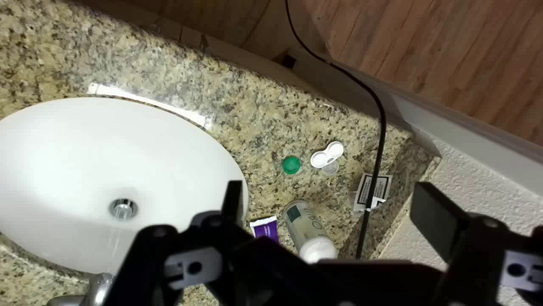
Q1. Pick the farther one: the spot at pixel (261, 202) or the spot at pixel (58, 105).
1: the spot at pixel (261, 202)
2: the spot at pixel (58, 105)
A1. 1

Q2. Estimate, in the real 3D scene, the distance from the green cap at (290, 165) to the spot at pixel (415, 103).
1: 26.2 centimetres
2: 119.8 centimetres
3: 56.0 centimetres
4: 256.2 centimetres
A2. 1

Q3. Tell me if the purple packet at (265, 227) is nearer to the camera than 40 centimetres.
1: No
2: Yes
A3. 1

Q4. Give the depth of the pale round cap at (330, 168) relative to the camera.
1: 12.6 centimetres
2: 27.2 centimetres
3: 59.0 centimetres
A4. 3

